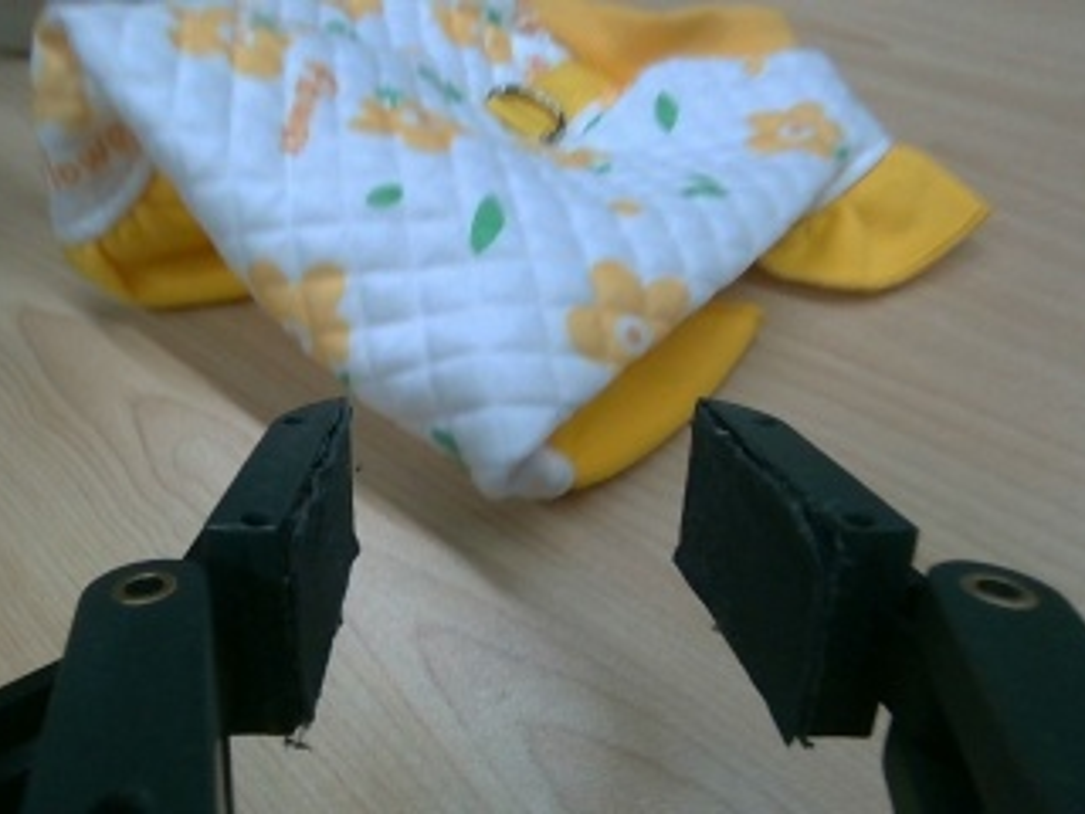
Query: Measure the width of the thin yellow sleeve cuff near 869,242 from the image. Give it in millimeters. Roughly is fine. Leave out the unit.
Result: 28
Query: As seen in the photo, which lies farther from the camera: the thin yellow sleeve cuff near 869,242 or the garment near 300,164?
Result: thin yellow sleeve cuff
